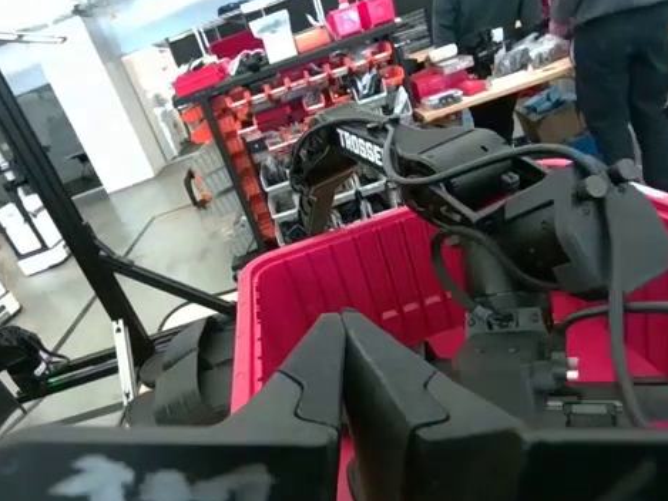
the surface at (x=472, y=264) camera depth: 342 millimetres
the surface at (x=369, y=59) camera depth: 2235 millimetres
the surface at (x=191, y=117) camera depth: 2750 millimetres
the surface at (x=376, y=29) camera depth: 2185 millimetres
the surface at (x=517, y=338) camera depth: 309 millimetres
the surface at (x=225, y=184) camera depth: 2880 millimetres
